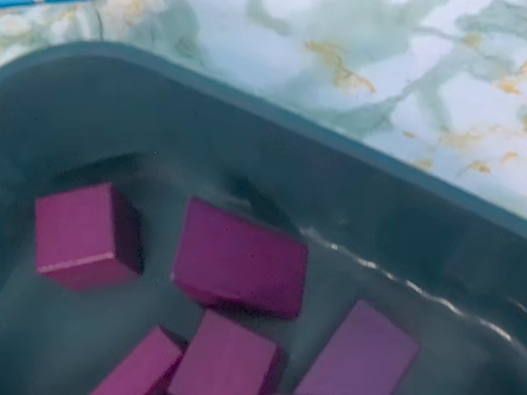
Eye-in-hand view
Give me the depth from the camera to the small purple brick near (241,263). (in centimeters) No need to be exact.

20 cm.

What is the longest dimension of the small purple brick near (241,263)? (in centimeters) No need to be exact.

5 cm.

